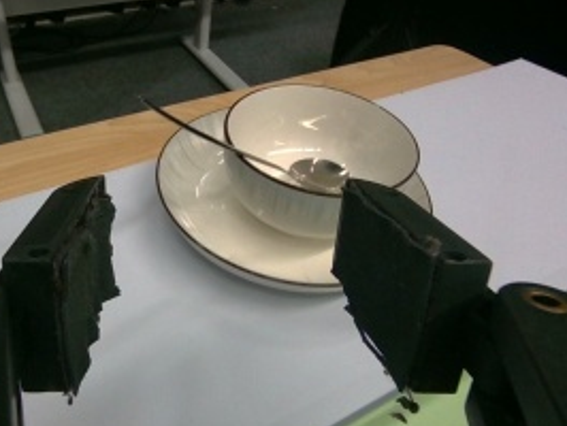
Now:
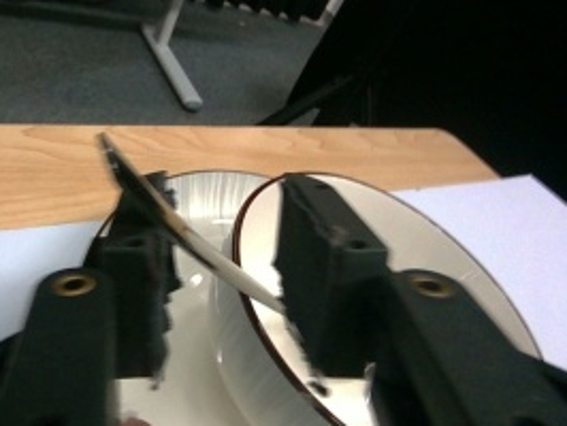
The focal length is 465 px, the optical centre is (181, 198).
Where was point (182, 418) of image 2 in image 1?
[229, 234]
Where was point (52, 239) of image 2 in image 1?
[140, 170]
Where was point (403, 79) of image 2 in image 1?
[437, 11]
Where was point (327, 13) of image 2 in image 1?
out of view
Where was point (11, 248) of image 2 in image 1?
[119, 178]
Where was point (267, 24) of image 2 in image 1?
[299, 0]
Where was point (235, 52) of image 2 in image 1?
[273, 35]
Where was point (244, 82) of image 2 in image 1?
[287, 60]
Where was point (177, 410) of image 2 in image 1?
[226, 230]
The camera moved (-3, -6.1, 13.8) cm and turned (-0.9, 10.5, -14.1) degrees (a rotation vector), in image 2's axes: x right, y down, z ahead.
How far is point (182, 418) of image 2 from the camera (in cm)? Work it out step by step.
In image 1: (229, 234)
Lens distortion: small
With the camera's turn undone = (229, 234) rotated by (0.9, -10.5, 14.1) degrees = (135, 227)
Parallax in y = 227 - 418 = -191 px
Pixels from centre = 227 - 198 = 29 px
Depth = (focal length × move down - pixels from centre × move ahead) / parallax = (465 × (-6.1) - 29 × 13.8) / (-191) = (-2836.5 - 400.2) / (-191) = -3236.7 / (-191) = 16.9 cm
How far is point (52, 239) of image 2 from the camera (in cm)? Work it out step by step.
In image 1: (140, 170)
Lens distortion: small
With the camera's turn undone = (140, 170) rotated by (0.9, -10.5, 14.1) degrees = (62, 142)
Parallax in y = 142 - 239 = -97 px
Pixels from centre = 142 - 198 = -56 px
Depth = (focal length × move down - pixels from centre × move ahead) / parallax = (465 × (-6.1) - (-56) × 13.8) / (-97) = (-2836.5 - (-772.8)) / (-97) = -2063.7 / (-97) = 21.3 cm
